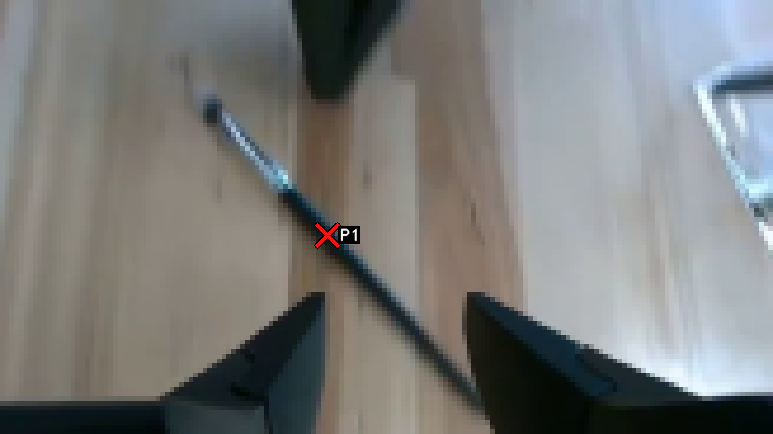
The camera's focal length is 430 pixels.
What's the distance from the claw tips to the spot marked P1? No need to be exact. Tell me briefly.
approx 0.04 m
